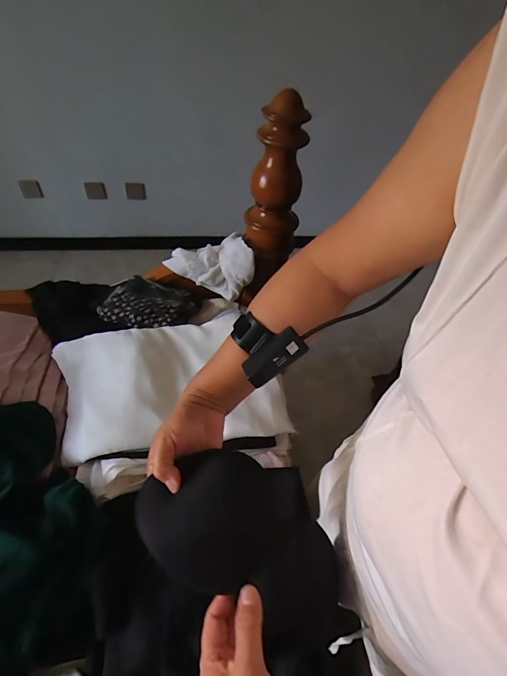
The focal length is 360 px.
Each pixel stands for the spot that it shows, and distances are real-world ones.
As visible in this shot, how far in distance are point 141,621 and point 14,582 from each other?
6.30 inches

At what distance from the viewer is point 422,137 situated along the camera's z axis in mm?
250

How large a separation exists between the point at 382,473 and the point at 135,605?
378mm

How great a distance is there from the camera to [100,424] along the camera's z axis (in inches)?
23.13

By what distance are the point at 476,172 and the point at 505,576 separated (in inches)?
9.12

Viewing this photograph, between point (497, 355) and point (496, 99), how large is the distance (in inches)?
5.32

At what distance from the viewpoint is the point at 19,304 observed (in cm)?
85.9

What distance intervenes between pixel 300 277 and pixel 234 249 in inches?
17.05

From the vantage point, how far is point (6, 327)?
70.6cm

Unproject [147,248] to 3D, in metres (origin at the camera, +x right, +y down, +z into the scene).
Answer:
(-0.614, -0.520, 2.066)

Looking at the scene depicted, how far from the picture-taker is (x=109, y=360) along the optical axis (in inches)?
25.63

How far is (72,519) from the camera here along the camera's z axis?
0.480 m

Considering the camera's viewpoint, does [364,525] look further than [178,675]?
No

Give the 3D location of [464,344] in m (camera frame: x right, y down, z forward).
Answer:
(0.130, 0.004, 0.219)

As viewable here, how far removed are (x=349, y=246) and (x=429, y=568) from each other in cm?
26.4

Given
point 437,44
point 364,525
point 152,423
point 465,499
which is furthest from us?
point 437,44

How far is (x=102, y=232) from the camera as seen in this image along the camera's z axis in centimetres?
206.4

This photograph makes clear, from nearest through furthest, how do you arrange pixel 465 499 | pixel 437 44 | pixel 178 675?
1. pixel 465 499
2. pixel 178 675
3. pixel 437 44

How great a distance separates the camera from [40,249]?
6.486 ft

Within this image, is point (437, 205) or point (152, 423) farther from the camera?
point (152, 423)

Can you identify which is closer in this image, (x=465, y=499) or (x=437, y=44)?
(x=465, y=499)

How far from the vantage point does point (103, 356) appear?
656mm

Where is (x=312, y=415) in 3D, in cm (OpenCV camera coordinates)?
(25.7, 34.0, 156.0)
